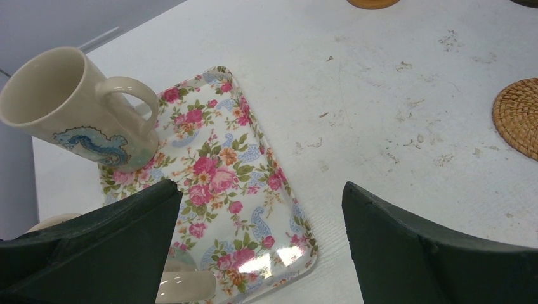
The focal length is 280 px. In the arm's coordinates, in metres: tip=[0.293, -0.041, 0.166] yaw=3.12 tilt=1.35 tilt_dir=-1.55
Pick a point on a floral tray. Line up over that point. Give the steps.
Floral tray: at (243, 232)
Spot straight below the gripper: (291, 236)
Gap right in the picture ~ -0.052 m
Gap up in the picture ~ 0.005 m
Picture right, in the arm's axes = (cos(yaw), sin(yaw)) = (cos(3.12), sin(3.12)) = (-1.000, 0.022)
Picture up, in the arm's axes = (-sin(yaw), cos(yaw)) = (-0.022, -1.000)
Move = gap right * picture right + gap up * picture up = -0.052 * (-1.000, 0.022) + 0.005 * (-0.022, -1.000) = (0.052, -0.006) m
Goal = tip + move = (0.293, -0.041) + (0.052, -0.006) = (0.345, -0.047) m
Distance to move = sqrt(0.052**2 + (-0.006)**2) = 0.052 m
Already lined up (within 0.02 m)? 0.052 >= 0.02, so no
